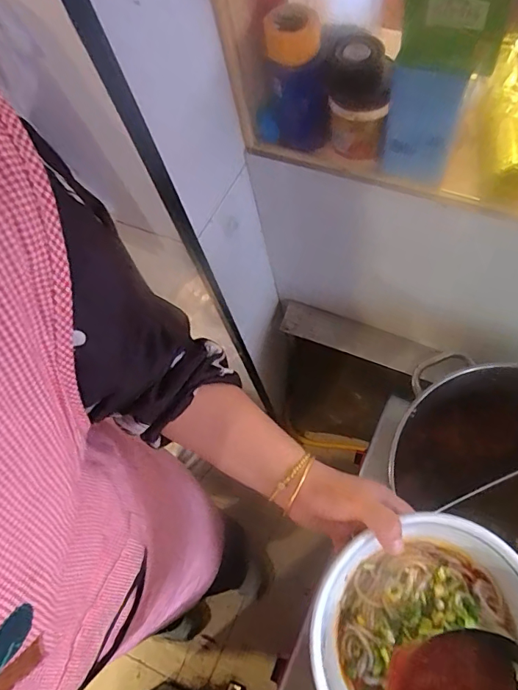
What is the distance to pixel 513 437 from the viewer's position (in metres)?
0.708

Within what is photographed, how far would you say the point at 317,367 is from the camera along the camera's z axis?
1.151 m

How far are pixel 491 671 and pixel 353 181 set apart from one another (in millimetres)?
546

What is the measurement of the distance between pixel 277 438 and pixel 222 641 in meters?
1.021

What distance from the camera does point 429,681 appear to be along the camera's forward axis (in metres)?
0.300

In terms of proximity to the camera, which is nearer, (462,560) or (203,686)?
(462,560)

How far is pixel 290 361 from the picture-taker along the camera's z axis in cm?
118.7

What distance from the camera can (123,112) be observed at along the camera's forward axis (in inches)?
17.74

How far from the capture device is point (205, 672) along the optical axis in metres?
1.125

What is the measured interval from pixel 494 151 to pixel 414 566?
49.9cm

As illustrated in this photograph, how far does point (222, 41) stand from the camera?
51.1 centimetres

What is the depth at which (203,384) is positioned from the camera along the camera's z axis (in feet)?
1.322

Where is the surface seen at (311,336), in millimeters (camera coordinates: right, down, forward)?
(113, -13, 925)

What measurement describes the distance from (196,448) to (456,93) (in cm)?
45.2

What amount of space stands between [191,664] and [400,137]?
127.5 cm

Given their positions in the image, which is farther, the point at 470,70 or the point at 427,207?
the point at 427,207

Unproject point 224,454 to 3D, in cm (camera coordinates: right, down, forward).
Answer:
(-2.9, 10.4, 41.9)

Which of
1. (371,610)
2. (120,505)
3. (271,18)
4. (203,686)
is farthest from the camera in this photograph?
(203,686)

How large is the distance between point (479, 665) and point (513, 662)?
0.024 m

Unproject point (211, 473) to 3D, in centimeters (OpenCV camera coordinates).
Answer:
(-12.3, 37.1, 127.8)

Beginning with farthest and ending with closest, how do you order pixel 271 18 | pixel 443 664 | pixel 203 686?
pixel 203 686 > pixel 271 18 > pixel 443 664

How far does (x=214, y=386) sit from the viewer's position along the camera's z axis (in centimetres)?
41.9

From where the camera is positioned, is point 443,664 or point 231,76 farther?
point 231,76
